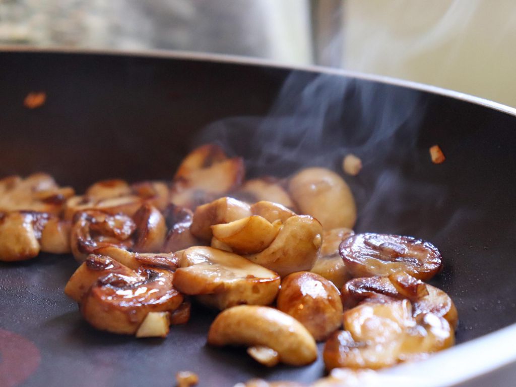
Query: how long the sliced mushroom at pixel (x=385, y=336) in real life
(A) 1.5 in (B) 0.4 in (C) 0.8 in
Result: A
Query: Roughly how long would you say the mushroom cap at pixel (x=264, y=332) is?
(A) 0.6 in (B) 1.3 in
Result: B
